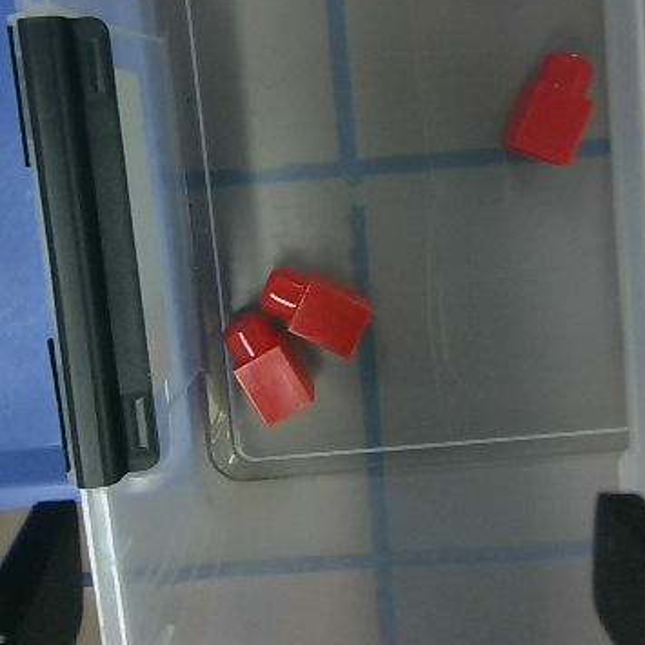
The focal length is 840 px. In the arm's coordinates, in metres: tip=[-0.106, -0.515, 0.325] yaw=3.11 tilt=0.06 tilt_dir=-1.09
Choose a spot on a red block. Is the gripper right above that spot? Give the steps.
Red block: pixel (555, 108)
Spot straight below the gripper: (310, 288)
Gap right in the image ~ 0.125 m
Gap up in the image ~ 0.092 m
Image right, in the arm's axes = (cos(yaw), sin(yaw)) = (cos(3.11), sin(3.11)) = (-1.000, 0.032)
Image up, in the arm's axes = (-sin(yaw), cos(yaw)) = (-0.032, -1.000)
Move = gap right * image right + gap up * image up = 0.125 * (-1.000, 0.032) + 0.092 * (-0.032, -1.000) = (-0.128, -0.088) m
Target = tip + move = (-0.106, -0.515) + (-0.128, -0.088) = (-0.234, -0.603) m
Length of the move = sqrt((-0.128)**2 + (-0.088)**2) = 0.155 m
Lined up (within 0.02 m)? 0.155 >= 0.02, so no
